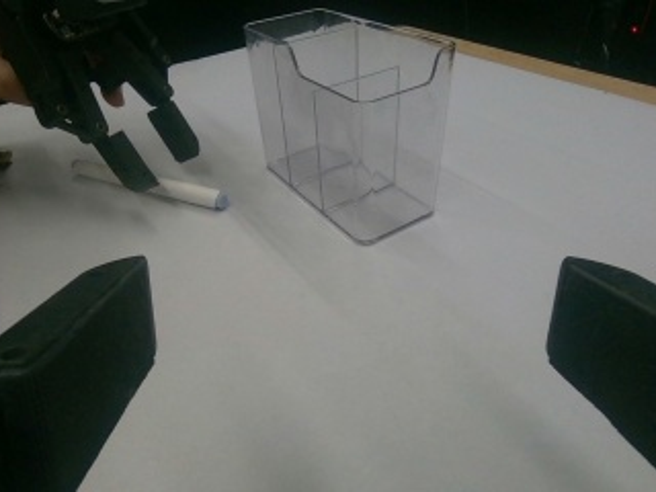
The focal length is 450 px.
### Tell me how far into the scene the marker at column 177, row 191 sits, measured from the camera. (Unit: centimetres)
30 cm

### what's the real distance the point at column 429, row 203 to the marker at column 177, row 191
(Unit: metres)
0.17 m

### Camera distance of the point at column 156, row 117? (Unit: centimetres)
30 cm

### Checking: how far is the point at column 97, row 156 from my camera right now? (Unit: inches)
14 in

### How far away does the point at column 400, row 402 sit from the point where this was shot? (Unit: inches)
7 in

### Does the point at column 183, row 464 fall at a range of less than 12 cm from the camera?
no

